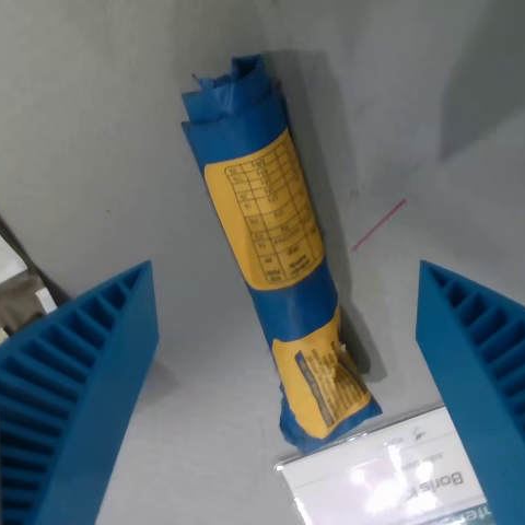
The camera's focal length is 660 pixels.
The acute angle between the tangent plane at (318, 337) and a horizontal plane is 18 deg.
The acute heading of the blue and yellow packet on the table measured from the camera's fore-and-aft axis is 22 deg.
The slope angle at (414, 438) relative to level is 1 deg.
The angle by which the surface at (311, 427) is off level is 16 deg.
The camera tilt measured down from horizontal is 66 deg.
